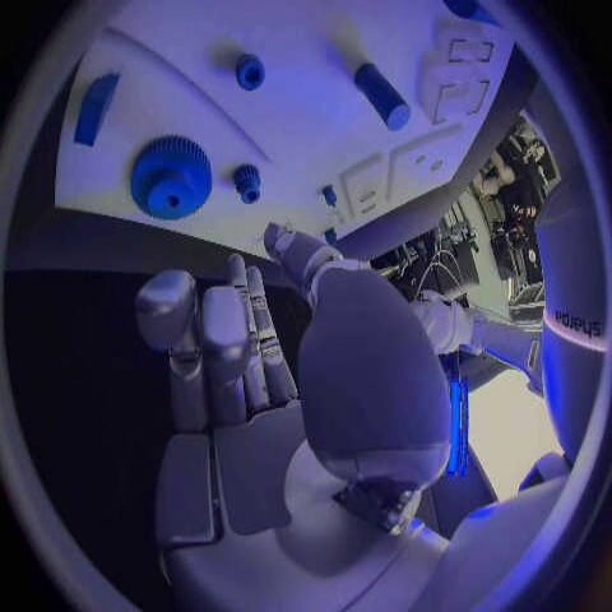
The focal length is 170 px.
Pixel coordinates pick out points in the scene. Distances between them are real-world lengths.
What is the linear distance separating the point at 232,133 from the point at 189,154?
3.3cm

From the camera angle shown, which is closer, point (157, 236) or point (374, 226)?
point (157, 236)

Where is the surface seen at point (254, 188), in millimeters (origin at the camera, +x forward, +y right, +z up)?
(124, -38, 77)

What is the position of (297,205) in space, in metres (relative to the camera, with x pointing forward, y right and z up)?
(0.201, -0.005, 0.101)

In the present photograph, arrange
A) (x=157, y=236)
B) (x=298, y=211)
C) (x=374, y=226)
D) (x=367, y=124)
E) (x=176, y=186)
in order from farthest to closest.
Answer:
(x=374, y=226)
(x=298, y=211)
(x=157, y=236)
(x=367, y=124)
(x=176, y=186)

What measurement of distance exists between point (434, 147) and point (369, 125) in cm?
11.8

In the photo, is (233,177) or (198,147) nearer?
(198,147)

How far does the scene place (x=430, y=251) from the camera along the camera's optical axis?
0.740m

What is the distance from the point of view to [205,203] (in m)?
0.137

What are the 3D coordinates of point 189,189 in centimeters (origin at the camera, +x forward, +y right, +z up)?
(9.3, -7.8, 6.5)

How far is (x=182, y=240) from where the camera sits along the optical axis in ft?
0.572

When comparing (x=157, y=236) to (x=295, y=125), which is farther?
(x=157, y=236)

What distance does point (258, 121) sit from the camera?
0.090m

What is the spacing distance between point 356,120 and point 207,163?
0.123 metres

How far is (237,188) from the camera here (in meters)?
0.125

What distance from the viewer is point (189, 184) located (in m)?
0.091

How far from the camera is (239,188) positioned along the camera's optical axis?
12.4 cm

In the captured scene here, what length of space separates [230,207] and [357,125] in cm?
13.7

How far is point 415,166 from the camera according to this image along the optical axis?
177 mm

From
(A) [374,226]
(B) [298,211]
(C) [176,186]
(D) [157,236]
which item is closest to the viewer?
(C) [176,186]

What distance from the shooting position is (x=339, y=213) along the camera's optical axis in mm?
253

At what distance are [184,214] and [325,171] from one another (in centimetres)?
14.2

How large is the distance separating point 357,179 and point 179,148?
0.601 ft
